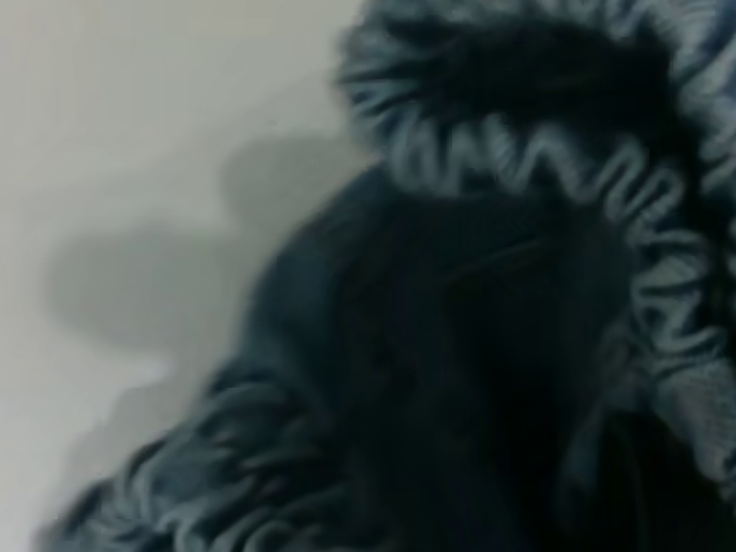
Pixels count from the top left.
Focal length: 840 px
- Estimate how far from the lens point (26, 491) is. (Unit: inches) Round it.
- 9 inches
- Give the depth of point (73, 348) relative to the camera. (Unit: inches) Round it.
- 9 inches
- What distance separates point (26, 491) from point (192, 260), in inches? Round it.
- 3 inches
- Depth of point (118, 282) from the viewer, in inches? Round it.
- 9 inches
